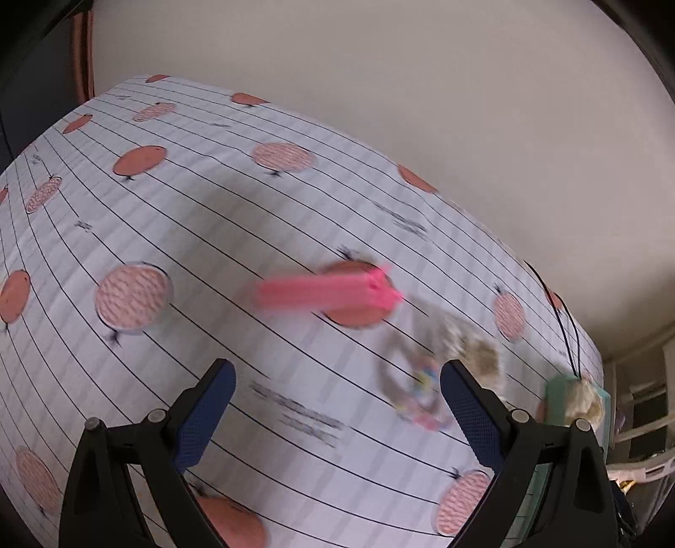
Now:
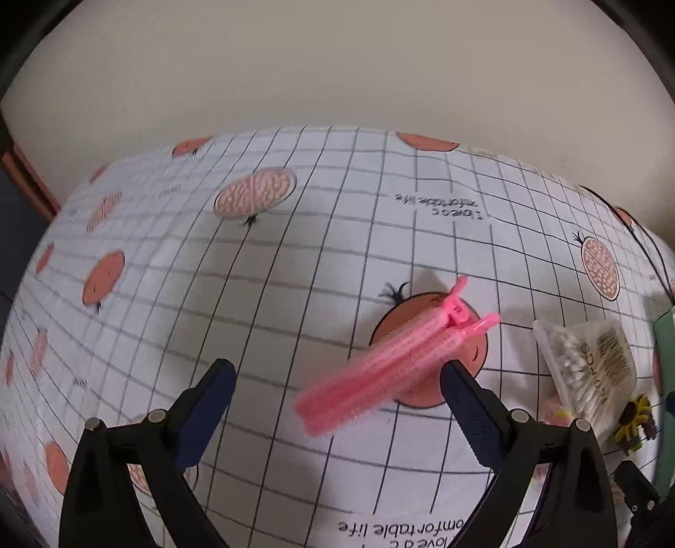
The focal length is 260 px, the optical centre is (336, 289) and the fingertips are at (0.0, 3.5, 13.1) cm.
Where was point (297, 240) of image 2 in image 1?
[299, 198]
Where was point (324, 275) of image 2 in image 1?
[308, 224]
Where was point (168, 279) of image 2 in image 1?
[201, 183]
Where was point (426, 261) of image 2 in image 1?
[375, 246]
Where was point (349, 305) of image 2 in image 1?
[315, 247]
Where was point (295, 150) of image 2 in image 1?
[323, 143]
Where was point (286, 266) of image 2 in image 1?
[285, 208]
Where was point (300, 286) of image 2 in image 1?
[290, 223]
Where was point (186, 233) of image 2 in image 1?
[224, 161]
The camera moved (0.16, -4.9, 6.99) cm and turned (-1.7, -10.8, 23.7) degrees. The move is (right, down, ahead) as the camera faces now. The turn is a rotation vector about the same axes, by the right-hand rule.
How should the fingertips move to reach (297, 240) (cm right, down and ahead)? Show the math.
Same point in image 1: (299, 198)
Lens distortion: too large to triangulate
Estimated depth ≈ 16.9 cm
Right of the camera = (x - centre x) * depth / focal length = (297 - 336) * 16.9 / 260 = -2.5 cm
Down from the camera = (y - centre y) * depth / focal length = (240 - 289) * 16.9 / 260 = -3.2 cm
Offset = (right, down, depth) - fingertips = (-2.5, -3.2, 16.9) - (0.0, 3.5, 13.1) = (-2.5, -6.7, 3.8) cm
If I closed now, would that point be between the fingertips? no
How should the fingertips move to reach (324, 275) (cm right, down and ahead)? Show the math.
Same point in image 1: (308, 224)
Lens distortion: small
With the camera's turn undone = (308, 224) rotated by (1.7, 10.8, -23.7) degrees = (330, 224)
Parallax in y = 224 - 275 = -51 px
Pixels from centre = 224 - 289 = -65 px
Depth = (focal length * move down - pixels from centre * move ahead) / parallax = (260 * (-4.9) - (-65) * 6.99) / (-51) = (-1274 - (-454.35)) / (-51) = -819.65 / (-51) = 16.1 cm
Right of the camera = (x - centre x) * depth / focal length = (324 - 336) * 16.1 / 260 = -0.7 cm
Down from the camera = (y - centre y) * depth / focal length = (275 - 289) * 16.1 / 260 = -0.9 cm
Offset = (right, down, depth) - fingertips = (-0.7, -0.9, 16.1) - (0.0, 3.5, 13.1) = (-0.7, -4.4, 3.0) cm
If I closed now, would that point be between the fingertips? no
